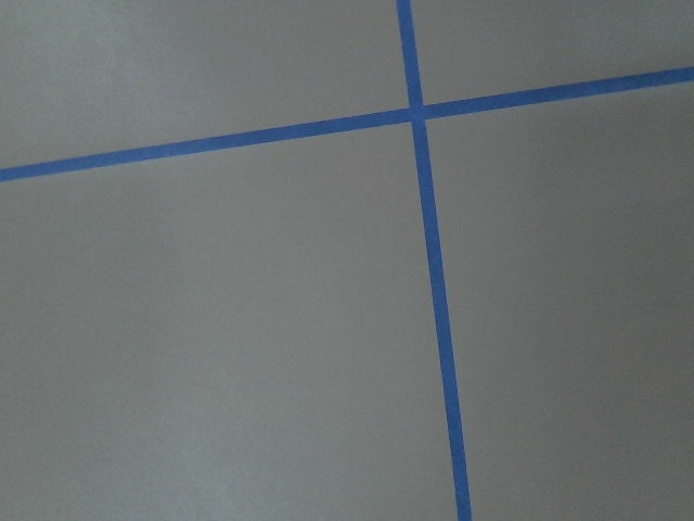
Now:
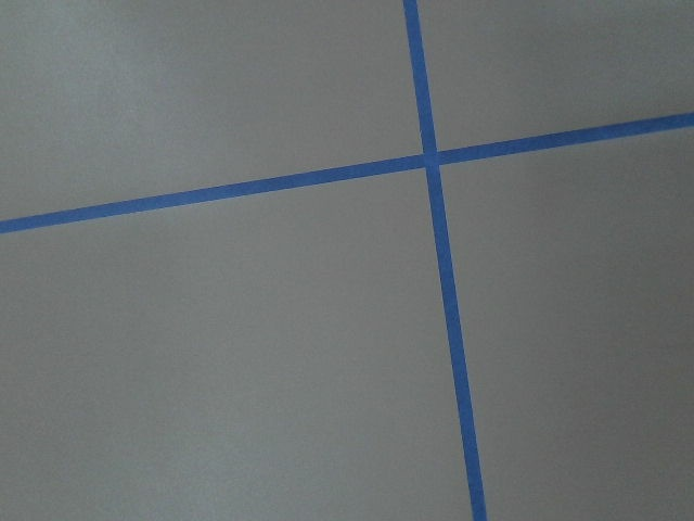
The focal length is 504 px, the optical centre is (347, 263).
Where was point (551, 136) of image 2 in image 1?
[539, 90]
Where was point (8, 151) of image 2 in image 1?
out of view
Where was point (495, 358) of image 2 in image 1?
[476, 315]
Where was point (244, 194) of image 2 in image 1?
[227, 148]
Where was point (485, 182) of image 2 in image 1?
[471, 138]
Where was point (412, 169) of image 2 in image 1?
[398, 123]
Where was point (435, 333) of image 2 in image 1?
[417, 290]
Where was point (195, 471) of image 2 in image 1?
[178, 425]
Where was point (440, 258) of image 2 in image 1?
[424, 215]
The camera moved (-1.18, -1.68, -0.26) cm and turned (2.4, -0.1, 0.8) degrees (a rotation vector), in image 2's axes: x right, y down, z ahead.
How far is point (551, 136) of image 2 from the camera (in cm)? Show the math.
In image 1: (539, 90)
Lens distortion: small
With the camera's turn undone = (539, 90) rotated by (-2.4, 0.1, -0.8) degrees = (535, 111)
Parallax in y = 111 - 136 = -25 px
Pixels from centre = 111 - 263 = -152 px
Depth = (focal length * move down - pixels from centre * move ahead) / parallax = (504 * (-1.68) - (-152) * (-0.26)) / (-25) = (-846.72 - 39.52) / (-25) = -886.24 / (-25) = 35.4 cm
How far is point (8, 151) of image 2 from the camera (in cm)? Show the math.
In image 1: out of view, so can't triangulate
Depth by eye ≈ 40.8 cm
